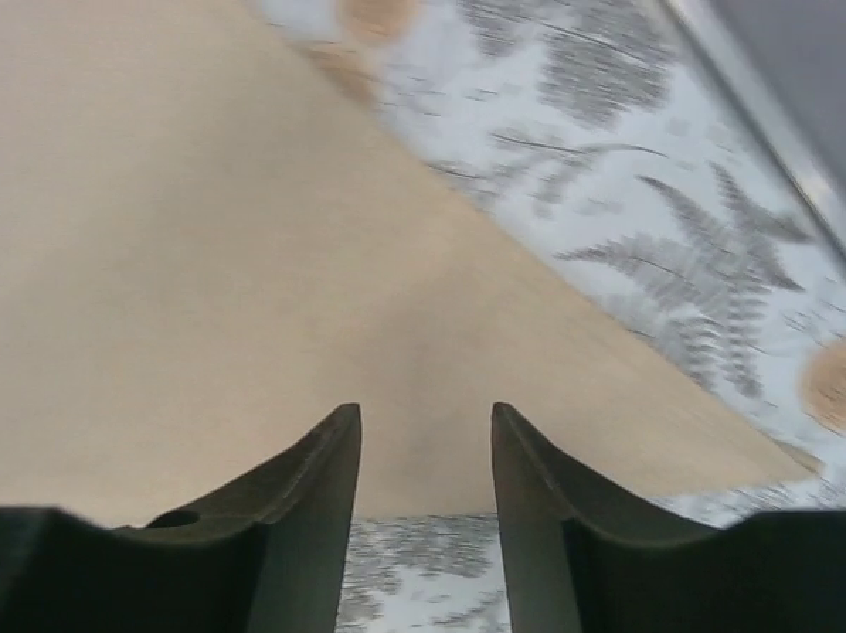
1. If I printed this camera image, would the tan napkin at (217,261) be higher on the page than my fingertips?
Yes.
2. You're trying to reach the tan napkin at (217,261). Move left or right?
Measured against the claw, the tan napkin lies left.
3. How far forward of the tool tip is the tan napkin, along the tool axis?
Looking down the gripper's axis, the fingertips are behind the tan napkin by 8.3 cm.
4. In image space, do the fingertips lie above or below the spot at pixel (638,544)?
In the picture, the fingertips are above the spot at pixel (638,544).
